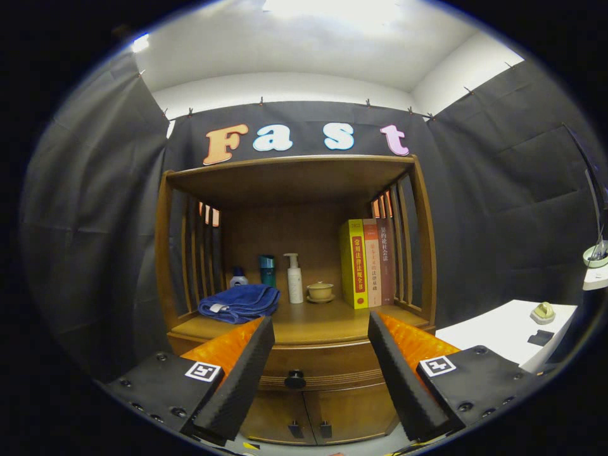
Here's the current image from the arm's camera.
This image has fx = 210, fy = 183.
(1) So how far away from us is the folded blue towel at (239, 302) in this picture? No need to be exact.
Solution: 488 mm or so.
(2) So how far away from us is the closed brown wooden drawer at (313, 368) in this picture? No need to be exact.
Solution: 322 mm or so.
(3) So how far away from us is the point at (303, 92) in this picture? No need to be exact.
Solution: 1688 mm or so.
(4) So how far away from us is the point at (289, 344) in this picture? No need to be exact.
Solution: 349 mm or so.
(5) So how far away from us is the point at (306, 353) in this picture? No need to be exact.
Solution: 328 mm or so.
